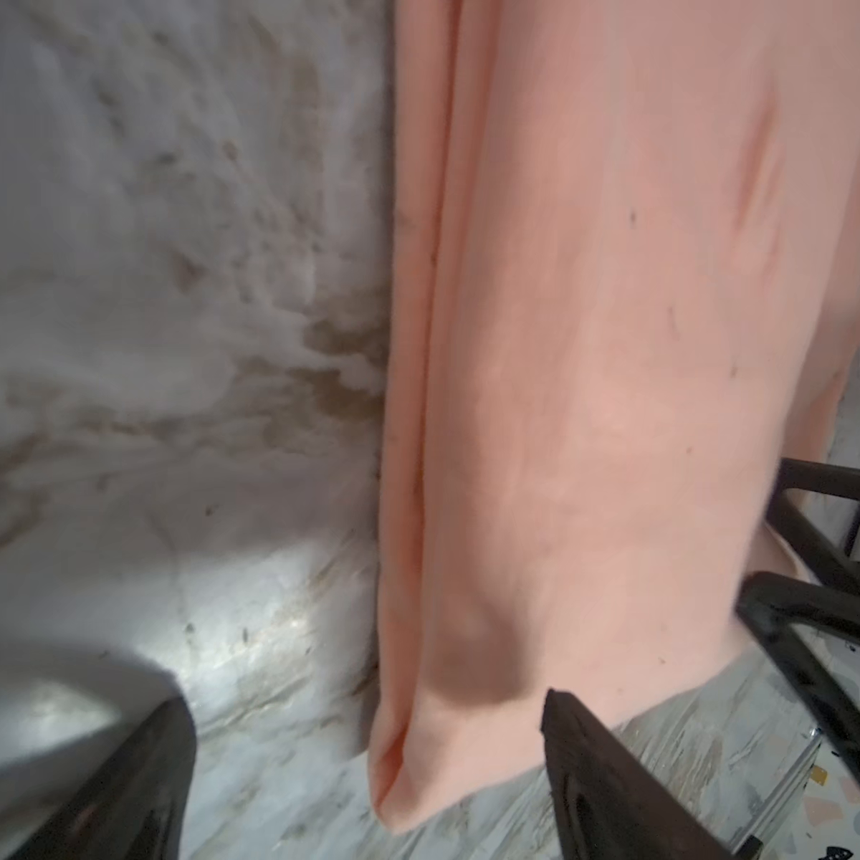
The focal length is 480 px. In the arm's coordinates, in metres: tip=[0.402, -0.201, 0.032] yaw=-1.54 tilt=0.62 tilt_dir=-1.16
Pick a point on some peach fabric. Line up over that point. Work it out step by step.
Peach fabric: pixel (668, 168)
Spot straight below the gripper: (308, 665)
Error right in the picture ~ 0.054 m
Error up in the picture ~ 0.097 m
Picture right, in the arm's axes = (cos(yaw), sin(yaw)) = (cos(-1.54), sin(-1.54)) = (0.031, -1.000)
Picture up, in the arm's axes = (-sin(yaw), cos(yaw)) = (1.000, 0.031)
Move = error right * picture right + error up * picture up = 0.054 * (0.031, -1.000) + 0.097 * (1.000, 0.031) = (0.099, -0.051) m
New position = tip + move = (0.402, -0.201) + (0.099, -0.051) = (0.501, -0.252) m
Length of the move = sqrt(0.099**2 + (-0.051)**2) = 0.111 m
Already lined up (within 0.02 m)? 0.111 >= 0.02, so no
